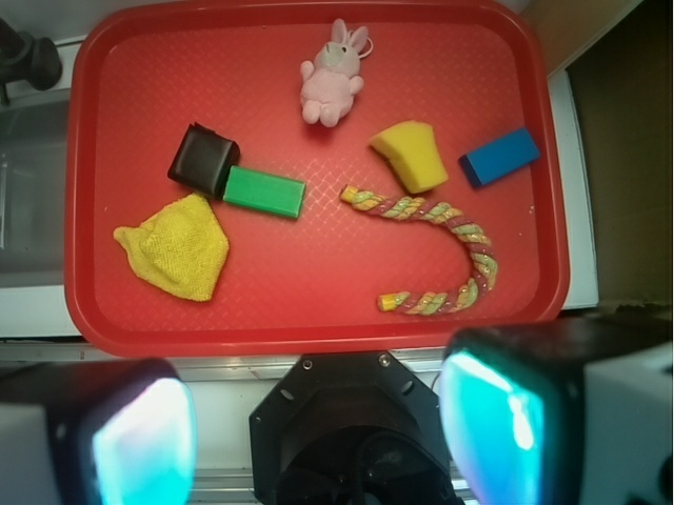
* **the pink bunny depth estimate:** 26.1 cm
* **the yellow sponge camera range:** 25.9 cm
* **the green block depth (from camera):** 26.9 cm
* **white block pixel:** not in view
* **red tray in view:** yes
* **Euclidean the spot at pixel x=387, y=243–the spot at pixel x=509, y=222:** 10.7 cm
